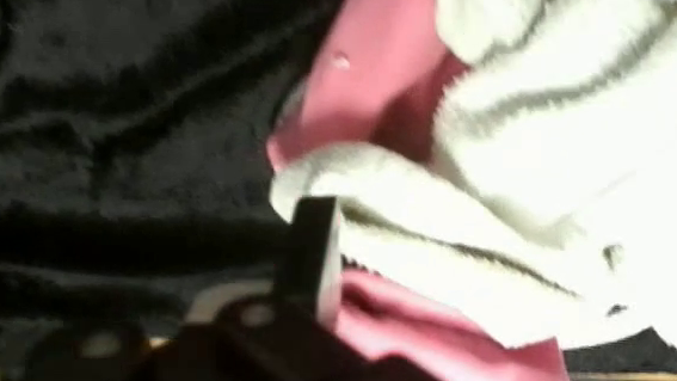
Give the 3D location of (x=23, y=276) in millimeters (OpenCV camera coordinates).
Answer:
(-127, 34, 374)

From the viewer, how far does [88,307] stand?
390 mm

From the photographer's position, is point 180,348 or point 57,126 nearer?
point 180,348

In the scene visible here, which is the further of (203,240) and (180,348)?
(203,240)

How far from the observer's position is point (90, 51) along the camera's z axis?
327mm

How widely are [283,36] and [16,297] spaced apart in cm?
15.6

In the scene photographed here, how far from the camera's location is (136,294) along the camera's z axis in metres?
0.396

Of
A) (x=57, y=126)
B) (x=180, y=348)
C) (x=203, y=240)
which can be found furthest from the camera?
(x=203, y=240)

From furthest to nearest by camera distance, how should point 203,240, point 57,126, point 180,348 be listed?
point 203,240, point 57,126, point 180,348

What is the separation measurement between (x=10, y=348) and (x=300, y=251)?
289 mm

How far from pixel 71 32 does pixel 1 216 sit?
0.092 m

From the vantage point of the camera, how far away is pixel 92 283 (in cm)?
38.4

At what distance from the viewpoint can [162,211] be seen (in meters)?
0.380

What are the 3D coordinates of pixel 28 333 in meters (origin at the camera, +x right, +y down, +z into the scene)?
(-0.129, 0.059, 0.385)

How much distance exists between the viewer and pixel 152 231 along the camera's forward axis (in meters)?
0.385

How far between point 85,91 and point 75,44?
2.0 centimetres

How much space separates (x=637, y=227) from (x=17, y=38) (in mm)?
225

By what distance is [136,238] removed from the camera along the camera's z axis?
38.5 centimetres

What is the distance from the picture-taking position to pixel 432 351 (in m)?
0.227

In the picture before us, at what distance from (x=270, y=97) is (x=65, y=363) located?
0.246 m

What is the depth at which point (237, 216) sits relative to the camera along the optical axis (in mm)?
385

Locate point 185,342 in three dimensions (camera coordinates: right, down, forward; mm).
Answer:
(-20, 20, 122)

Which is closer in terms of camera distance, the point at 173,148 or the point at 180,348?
the point at 180,348
